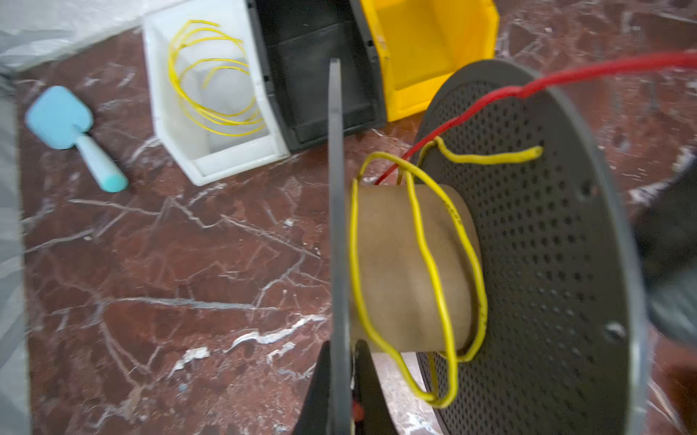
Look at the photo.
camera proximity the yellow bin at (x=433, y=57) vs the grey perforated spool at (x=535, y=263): the grey perforated spool
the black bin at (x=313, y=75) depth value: 335 mm
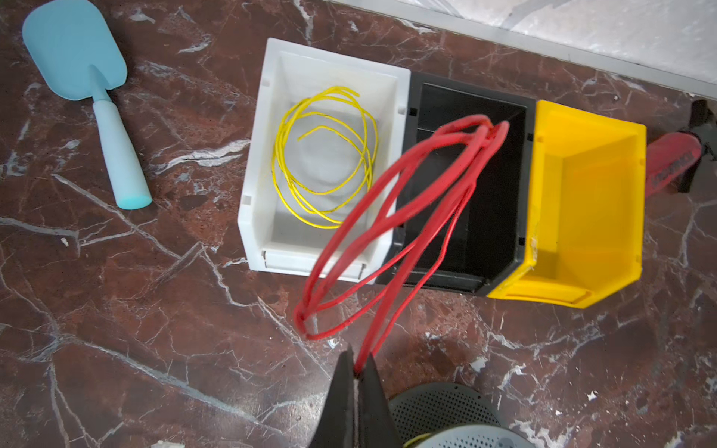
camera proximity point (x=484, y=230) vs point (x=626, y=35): point (x=484, y=230)
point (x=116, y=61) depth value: 248 mm
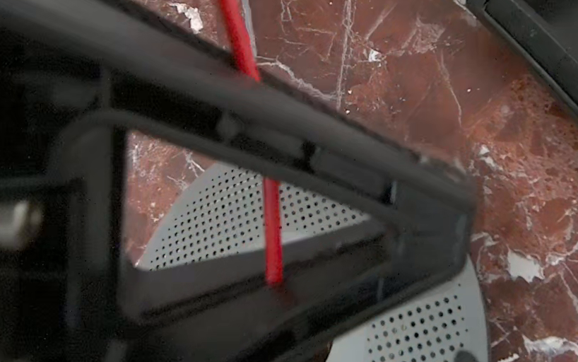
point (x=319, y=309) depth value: 83 mm
